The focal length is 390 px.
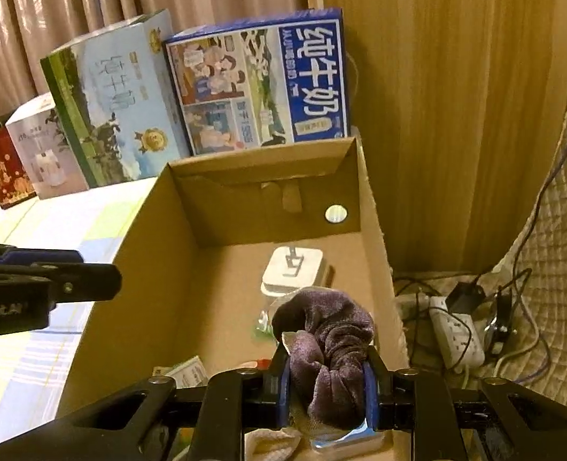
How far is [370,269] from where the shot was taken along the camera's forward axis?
0.420m

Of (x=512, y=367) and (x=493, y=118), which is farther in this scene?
(x=493, y=118)

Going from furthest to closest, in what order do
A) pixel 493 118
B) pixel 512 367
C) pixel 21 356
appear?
pixel 493 118 → pixel 512 367 → pixel 21 356

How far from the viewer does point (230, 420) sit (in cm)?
7.1

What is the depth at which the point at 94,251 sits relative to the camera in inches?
21.94

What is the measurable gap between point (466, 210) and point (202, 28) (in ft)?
2.212

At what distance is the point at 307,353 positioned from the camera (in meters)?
0.124

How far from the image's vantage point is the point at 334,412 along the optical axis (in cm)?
11.2

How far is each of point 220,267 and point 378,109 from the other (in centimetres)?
43.8

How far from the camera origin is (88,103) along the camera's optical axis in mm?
596

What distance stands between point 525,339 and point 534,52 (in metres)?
0.567

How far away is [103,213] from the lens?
2.080 ft

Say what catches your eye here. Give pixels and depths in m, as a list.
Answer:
- white lid [292, 269]: 0.412 m
- purple velvet cloth [333, 343]: 0.130 m
- open cardboard box [141, 273]: 0.354 m

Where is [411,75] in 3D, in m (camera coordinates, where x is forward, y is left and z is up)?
(0.667, -0.227, 0.288)

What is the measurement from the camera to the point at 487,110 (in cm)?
69.6

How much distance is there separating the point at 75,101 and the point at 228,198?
37.1 cm

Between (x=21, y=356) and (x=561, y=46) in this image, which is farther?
(x=561, y=46)

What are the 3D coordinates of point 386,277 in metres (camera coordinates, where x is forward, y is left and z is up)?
(0.261, -0.069, -0.032)
